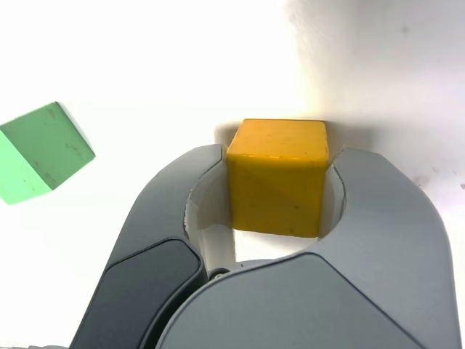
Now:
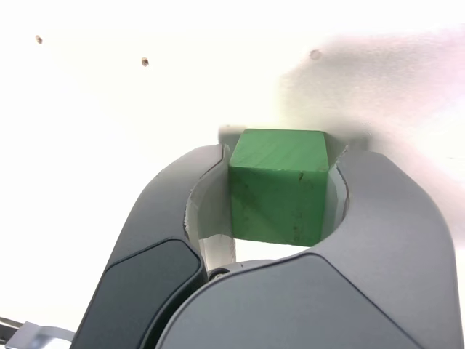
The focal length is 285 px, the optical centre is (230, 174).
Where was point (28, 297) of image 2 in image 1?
[13, 321]
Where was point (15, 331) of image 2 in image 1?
out of view
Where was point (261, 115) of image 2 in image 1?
[10, 101]
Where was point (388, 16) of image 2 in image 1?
out of view
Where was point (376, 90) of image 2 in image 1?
[51, 46]
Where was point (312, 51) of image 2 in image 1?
out of view
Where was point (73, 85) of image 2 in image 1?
out of view
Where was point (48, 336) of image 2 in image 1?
out of view
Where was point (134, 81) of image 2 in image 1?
out of view
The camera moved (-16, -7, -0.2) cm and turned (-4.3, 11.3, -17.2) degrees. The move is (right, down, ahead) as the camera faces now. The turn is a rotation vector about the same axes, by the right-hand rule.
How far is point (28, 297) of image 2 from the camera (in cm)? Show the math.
In image 1: (13, 321)
Lens distortion: small
Corrected for the turn = (13, 321) rotated by (4.3, -11.3, 17.2) degrees = (-124, 232)
Disparity in x = -124 - 28 = -152 px
Pixels from centre = -124 - 230 = -354 px
Depth = (focal length · move right - pixels from centre · move ahead) / disparity = (285 · (-16) - (-354) · (-0.2)) / (-152) = (-4560 - 70.8) / (-152) = -4630.8 / (-152) = 30.5 cm
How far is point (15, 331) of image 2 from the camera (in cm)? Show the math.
In image 1: out of view, so can't triangulate
Estimated depth ≈ 33.4 cm
